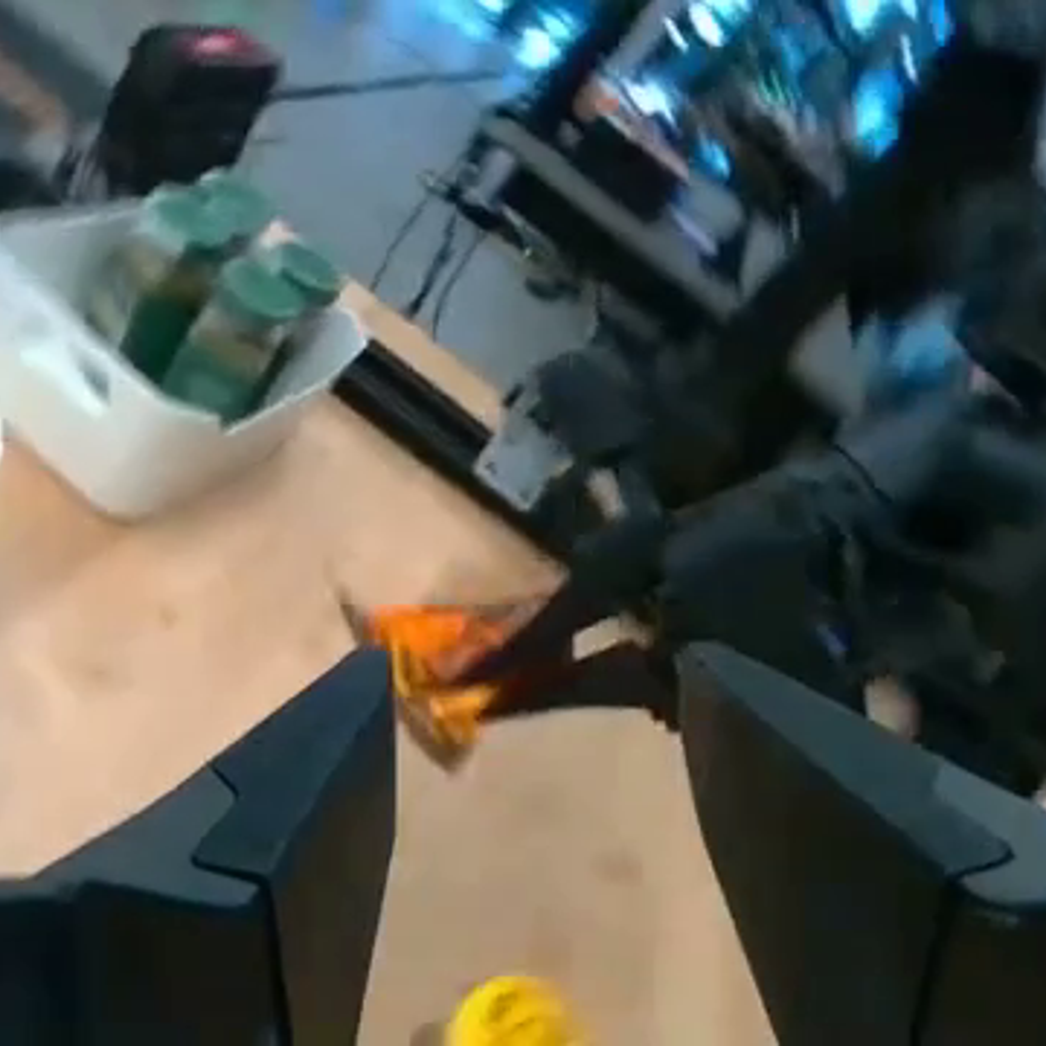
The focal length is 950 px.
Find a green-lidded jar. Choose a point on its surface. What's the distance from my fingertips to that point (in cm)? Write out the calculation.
Where the fingertips would meet: pixel (527, 697), depth ≈ 11.0 cm
Green-lidded jar: pixel (222, 364), depth ≈ 47.4 cm
Forward = object depth - fingertip depth = 47.4 - 11.0 = 36.4 cm
Right of the fingertips ≈ -12.0 cm
Down from the fingertips ≈ -10.4 cm
Total distance = √(forward² + right² + down²) = √(36.4² + (-12.0)² + (-10.4)²) = 39.7 cm
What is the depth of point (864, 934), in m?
0.067
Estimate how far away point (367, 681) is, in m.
0.093
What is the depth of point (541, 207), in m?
0.939
